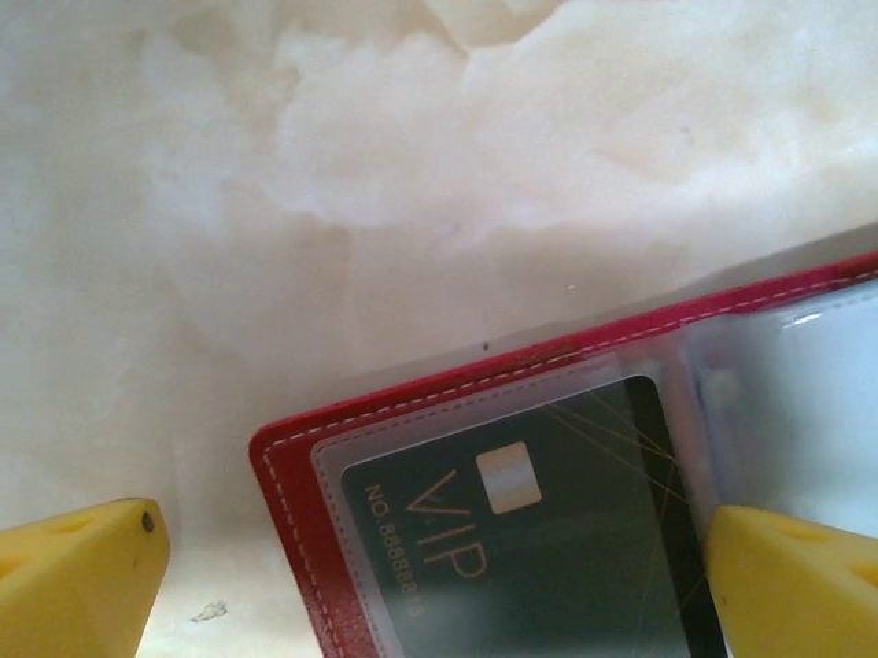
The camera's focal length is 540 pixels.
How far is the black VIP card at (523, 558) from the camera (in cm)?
9.2
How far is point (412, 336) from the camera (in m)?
0.09
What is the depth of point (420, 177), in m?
0.09
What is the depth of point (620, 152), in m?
0.09
